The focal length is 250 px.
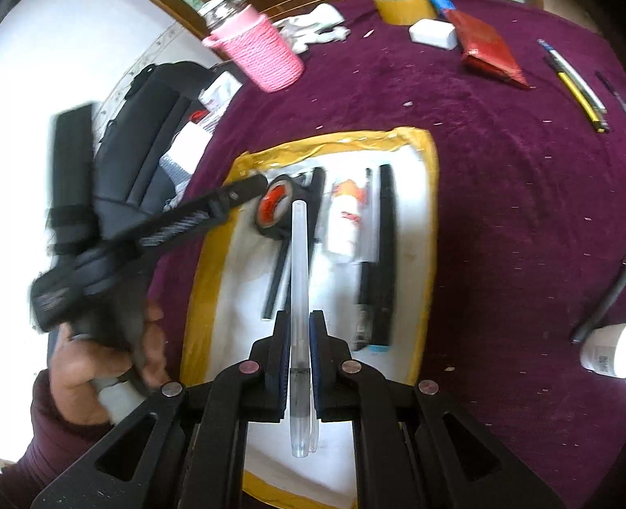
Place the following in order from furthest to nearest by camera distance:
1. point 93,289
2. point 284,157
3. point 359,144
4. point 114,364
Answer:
point 284,157
point 359,144
point 114,364
point 93,289

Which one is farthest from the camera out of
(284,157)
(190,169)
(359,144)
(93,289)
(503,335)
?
(190,169)

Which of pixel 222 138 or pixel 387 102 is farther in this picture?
pixel 222 138

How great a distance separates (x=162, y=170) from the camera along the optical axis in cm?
93.4

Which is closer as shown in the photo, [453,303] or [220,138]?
[453,303]

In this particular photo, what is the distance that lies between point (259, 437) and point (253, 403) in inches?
6.68

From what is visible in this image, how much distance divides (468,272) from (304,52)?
42.9 centimetres

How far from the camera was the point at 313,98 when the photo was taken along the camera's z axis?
28.5cm

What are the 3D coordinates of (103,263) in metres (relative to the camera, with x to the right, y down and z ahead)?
(-0.090, 0.004, 0.080)

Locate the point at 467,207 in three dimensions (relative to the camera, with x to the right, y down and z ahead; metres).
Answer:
(0.121, -0.036, 0.167)

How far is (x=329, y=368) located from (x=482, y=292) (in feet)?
0.437

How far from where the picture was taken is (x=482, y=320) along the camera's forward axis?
14.1cm

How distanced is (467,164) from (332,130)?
147 mm

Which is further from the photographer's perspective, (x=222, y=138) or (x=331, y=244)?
(x=222, y=138)

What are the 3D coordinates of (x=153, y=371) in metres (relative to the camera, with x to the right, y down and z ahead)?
(-0.102, 0.077, 0.126)

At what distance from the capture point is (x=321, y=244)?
207 millimetres

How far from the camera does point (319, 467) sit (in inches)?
5.79

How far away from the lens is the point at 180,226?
4.34 inches

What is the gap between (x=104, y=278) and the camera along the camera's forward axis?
8.1 cm

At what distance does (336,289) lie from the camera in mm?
192

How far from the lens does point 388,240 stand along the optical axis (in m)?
0.171

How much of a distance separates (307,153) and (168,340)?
11.24 inches

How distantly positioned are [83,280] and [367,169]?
0.210m
